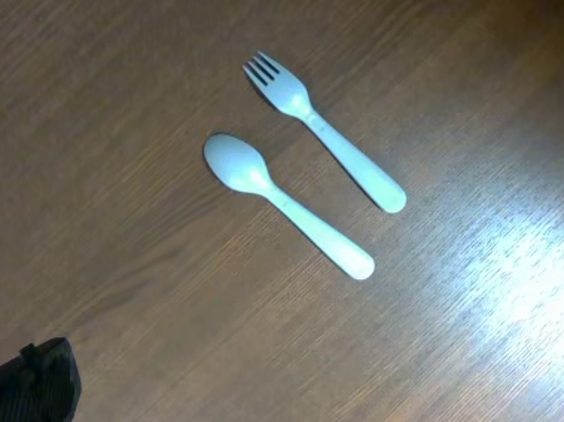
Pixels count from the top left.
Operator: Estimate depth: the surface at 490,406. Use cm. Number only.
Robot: 40.6
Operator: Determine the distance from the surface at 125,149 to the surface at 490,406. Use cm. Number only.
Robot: 36.3
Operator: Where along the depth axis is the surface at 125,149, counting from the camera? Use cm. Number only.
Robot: 35.7
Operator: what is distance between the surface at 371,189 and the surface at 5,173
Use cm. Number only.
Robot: 26.7
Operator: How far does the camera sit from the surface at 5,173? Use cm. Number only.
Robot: 35.5
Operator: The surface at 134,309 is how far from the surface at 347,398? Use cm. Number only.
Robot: 18.3
